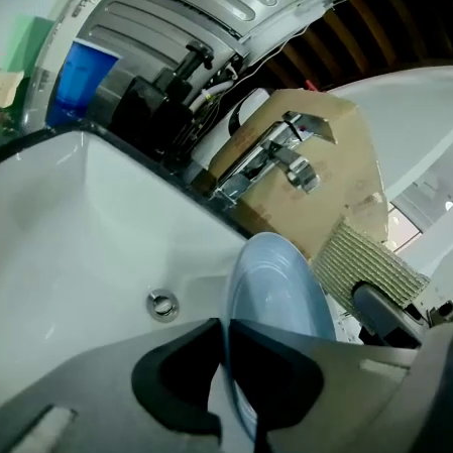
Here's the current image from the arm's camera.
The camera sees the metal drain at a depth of 24.1 centimetres.
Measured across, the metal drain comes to 5.5 centimetres.
